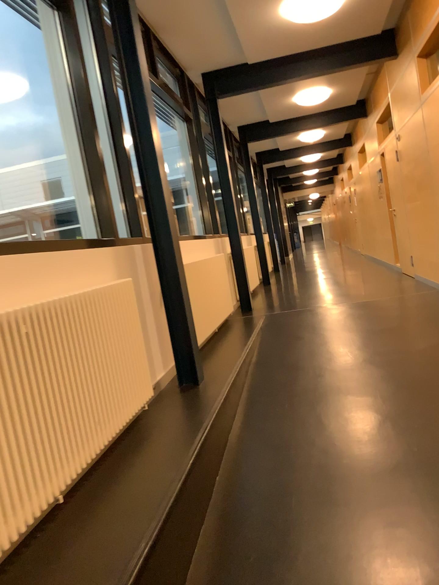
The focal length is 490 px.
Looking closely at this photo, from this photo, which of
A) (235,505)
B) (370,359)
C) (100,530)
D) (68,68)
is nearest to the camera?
(100,530)

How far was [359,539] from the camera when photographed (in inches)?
77.2

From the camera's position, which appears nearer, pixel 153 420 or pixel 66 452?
pixel 66 452

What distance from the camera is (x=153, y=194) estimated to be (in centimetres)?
338

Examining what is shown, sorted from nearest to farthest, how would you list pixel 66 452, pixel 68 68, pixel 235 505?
pixel 66 452 < pixel 235 505 < pixel 68 68

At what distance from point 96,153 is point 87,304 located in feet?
4.45

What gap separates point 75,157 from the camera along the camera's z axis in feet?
10.2

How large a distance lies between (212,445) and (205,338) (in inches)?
71.6

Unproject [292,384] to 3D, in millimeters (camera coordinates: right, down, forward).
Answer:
(563, 742, 3676)

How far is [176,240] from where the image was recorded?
3506 millimetres

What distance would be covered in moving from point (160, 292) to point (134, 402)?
0.99 meters

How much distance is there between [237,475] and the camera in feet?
8.50

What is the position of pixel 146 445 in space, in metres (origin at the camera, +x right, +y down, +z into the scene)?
(-0.37, 0.82, 2.48)

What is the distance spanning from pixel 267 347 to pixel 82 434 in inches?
108

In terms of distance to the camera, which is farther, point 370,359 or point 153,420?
point 370,359

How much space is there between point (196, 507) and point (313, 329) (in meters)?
3.06

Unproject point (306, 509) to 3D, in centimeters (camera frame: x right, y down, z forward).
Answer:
(40, 101, 220)

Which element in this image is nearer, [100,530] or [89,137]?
[100,530]

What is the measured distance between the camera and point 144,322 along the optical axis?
3.40 meters

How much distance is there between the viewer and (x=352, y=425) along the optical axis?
2879mm

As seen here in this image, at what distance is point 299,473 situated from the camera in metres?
2.50

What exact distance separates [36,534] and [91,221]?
1994mm

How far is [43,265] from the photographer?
222 centimetres
